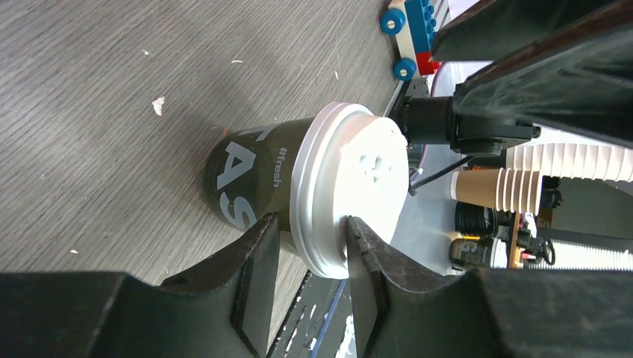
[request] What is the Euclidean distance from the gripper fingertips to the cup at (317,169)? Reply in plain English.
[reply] The distance separating the cup at (317,169) from the fingertips is 3.0 centimeters.
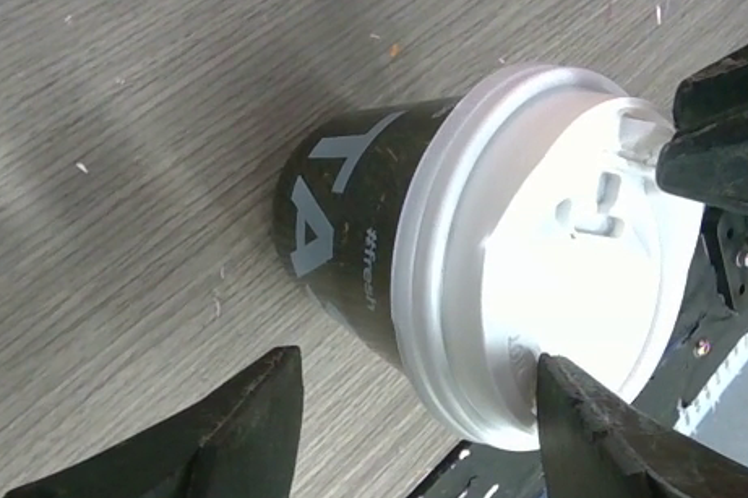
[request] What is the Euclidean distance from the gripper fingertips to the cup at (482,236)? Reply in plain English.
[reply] The distance separating the cup at (482,236) from the fingertips is 3.4 centimeters.
